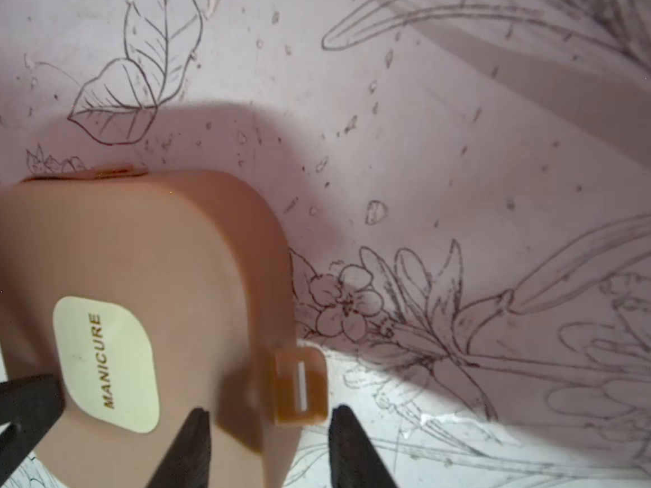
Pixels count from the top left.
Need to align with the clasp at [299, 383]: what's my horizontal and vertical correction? Right 0.3 inches; up 0.4 inches.
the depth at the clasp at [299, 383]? 3.8 inches.
